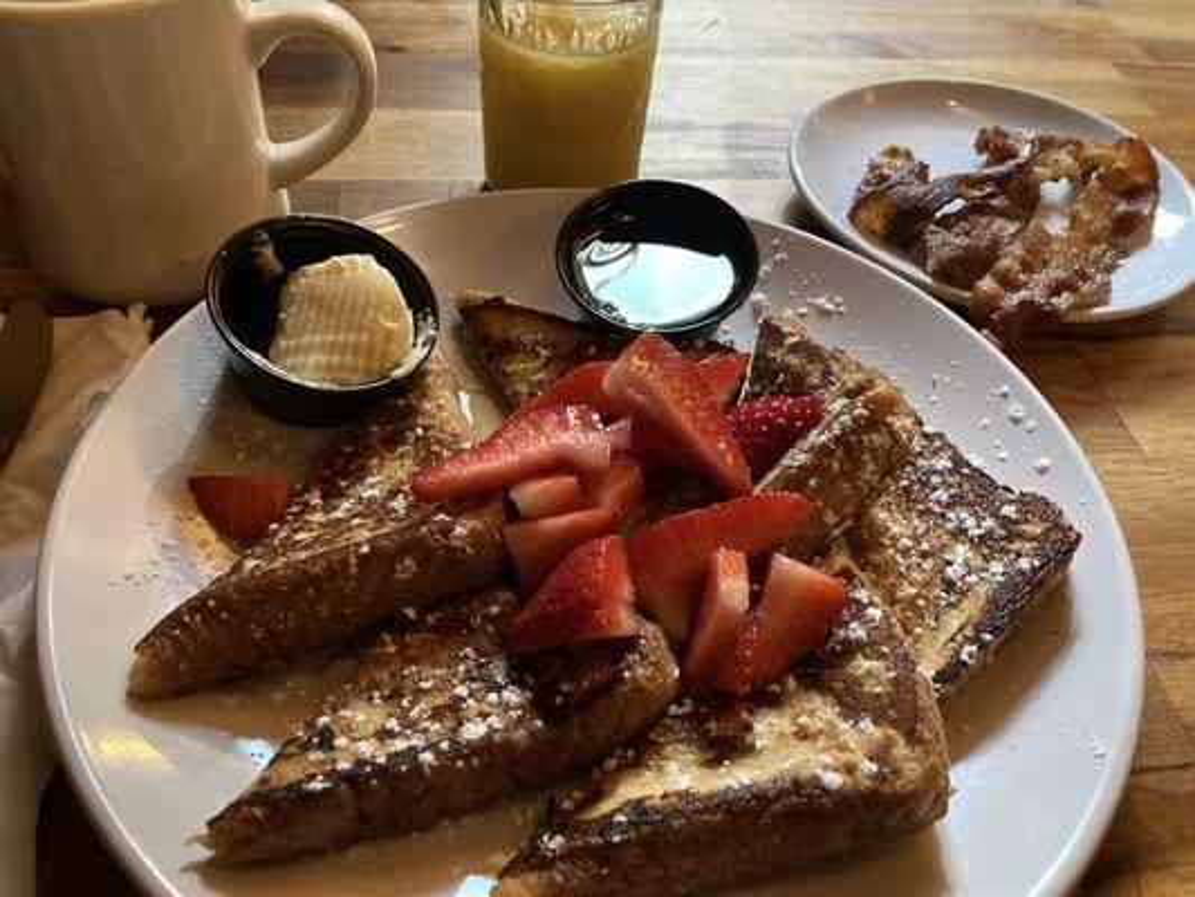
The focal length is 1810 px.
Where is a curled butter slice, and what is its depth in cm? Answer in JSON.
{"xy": [341, 321], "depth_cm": 50.9}
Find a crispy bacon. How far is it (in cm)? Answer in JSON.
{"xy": [1005, 225], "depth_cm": 62.4}
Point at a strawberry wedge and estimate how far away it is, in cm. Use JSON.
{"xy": [519, 454], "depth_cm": 48.1}
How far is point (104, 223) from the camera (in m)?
0.533
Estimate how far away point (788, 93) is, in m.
0.704
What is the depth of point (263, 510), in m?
0.493
